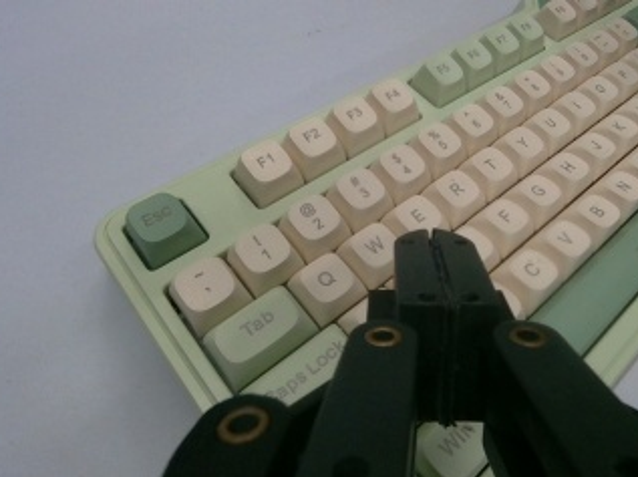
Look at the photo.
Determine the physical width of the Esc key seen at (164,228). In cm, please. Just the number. 1.9
